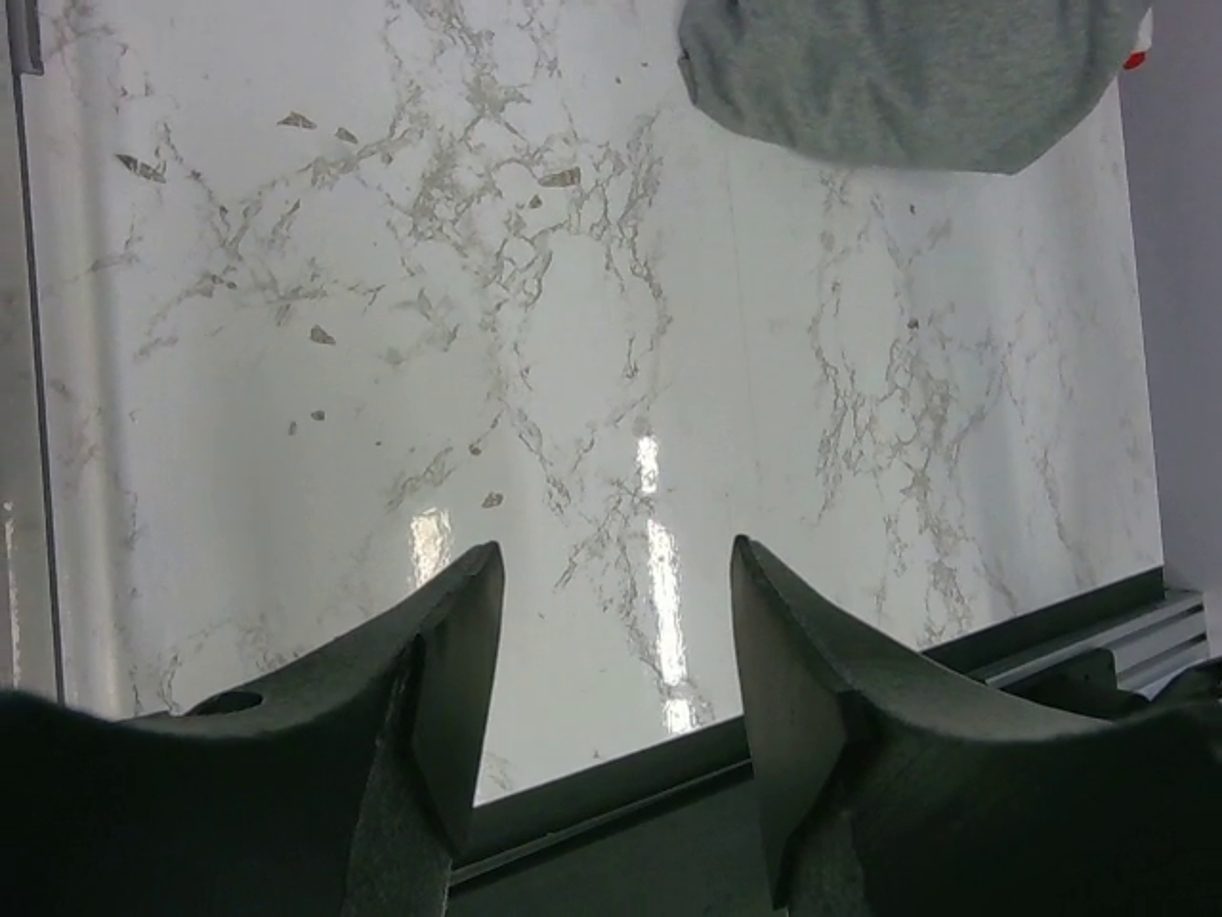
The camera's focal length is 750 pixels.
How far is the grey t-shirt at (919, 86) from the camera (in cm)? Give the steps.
Physical size ≈ 25.3 cm
Endpoints: (688, 86), (1106, 86)
Size in pixels = 1106 - 688 = 418 px
Distance from the camera = focal length * physical size / size in pixels = 750 * 25.3 / 418 = 45.4 cm
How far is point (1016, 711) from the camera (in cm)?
6.7
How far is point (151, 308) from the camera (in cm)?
28.3
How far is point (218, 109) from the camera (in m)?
0.298
